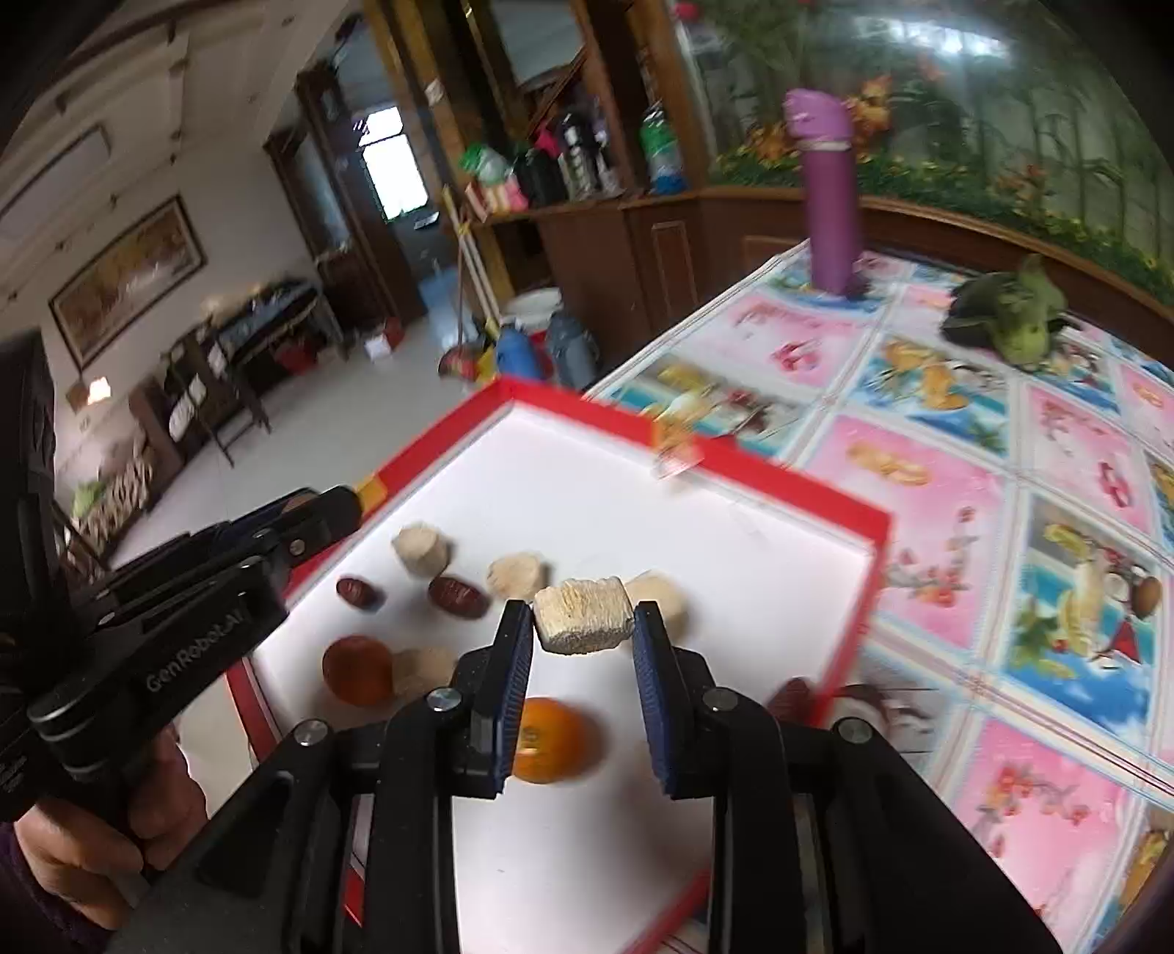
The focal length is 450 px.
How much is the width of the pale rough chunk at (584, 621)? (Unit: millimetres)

approximately 26 millimetres

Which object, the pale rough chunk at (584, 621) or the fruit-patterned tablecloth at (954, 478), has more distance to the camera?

the fruit-patterned tablecloth

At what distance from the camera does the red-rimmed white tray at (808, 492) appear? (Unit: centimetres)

approximately 19.3 centimetres

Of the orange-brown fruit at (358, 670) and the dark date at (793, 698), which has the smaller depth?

the dark date

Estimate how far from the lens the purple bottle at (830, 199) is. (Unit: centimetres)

approximately 32.2 centimetres

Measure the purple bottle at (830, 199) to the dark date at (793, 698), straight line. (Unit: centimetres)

approximately 44.0 centimetres

